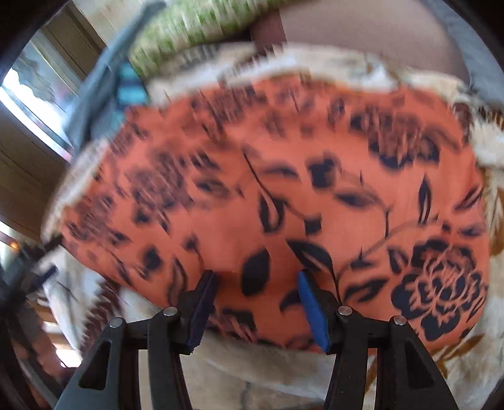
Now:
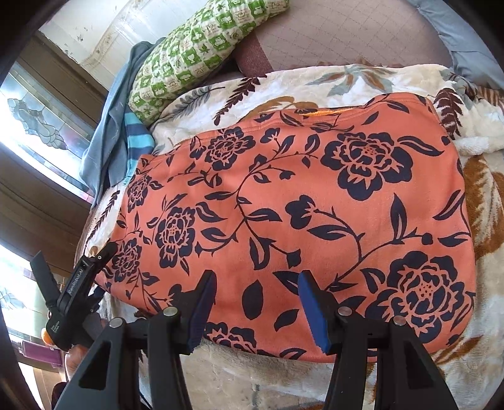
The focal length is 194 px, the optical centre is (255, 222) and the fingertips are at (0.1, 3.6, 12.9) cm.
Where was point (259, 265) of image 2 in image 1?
[270, 227]
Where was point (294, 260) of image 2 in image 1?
[313, 225]
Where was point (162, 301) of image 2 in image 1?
[134, 269]
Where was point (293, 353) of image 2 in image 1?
[300, 344]
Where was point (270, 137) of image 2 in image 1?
[287, 98]
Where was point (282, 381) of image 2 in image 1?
[281, 378]
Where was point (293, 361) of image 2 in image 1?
[297, 354]
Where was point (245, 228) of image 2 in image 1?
[255, 184]
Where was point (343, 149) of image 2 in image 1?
[372, 121]
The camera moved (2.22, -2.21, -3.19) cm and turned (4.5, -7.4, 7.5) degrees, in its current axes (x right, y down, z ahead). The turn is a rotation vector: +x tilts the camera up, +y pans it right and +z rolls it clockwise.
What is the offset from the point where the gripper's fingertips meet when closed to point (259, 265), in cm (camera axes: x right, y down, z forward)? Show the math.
Same point in image 1: (270, 227)
Lens distortion: small
Without the rotation = (270, 227) rotated by (-4.5, 7.4, -7.5) degrees = (297, 239)
Parallax in x = 297 - 259 = 38 px
Pixels from centre = 297 - 255 = 42 px
Depth = (focal length * move right - pixels from centre * move ahead) / parallax = (194 * 2.22 - 42 * (-3.19)) / 38 = (430.68 - (-133.98)) / 38 = 564.66 / 38 = 14.9 cm
Right of the camera = (x - centre x) * depth / focal length = (259 - 255) * 14.9 / 194 = 0.3 cm
Down from the camera = (y - centre y) * depth / focal length = (265 - 222) * 14.9 / 194 = 3.3 cm
From the fingertips = (right, down, depth) - fingertips = (0.3, 3.3, 14.9) - (0.1, 3.6, 12.9) = (0.2, -0.3, 2.0) cm
If I closed now, would that point be between the fingertips? no
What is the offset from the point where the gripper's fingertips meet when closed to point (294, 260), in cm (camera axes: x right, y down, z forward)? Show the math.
Same point in image 1: (313, 225)
Lens distortion: small
Without the rotation = (313, 225) rotated by (-4.5, 7.4, -7.5) degrees = (343, 231)
Parallax in x = 343 - 294 = 49 px
Pixels from centre = 343 - 255 = 88 px
Depth = (focal length * move right - pixels from centre * move ahead) / parallax = (194 * 2.22 - 88 * (-3.19)) / 49 = (430.68 - (-280.72)) / 49 = 711.4 / 49 = 14.5 cm
Right of the camera = (x - centre x) * depth / focal length = (294 - 255) * 14.5 / 194 = 2.9 cm
Down from the camera = (y - centre y) * depth / focal length = (260 - 222) * 14.5 / 194 = 2.8 cm
From the fingertips = (right, down, depth) - fingertips = (2.9, 2.8, 14.5) - (0.1, 3.6, 12.9) = (2.8, -0.8, 1.6) cm
If I closed now, would that point be between the fingertips? no
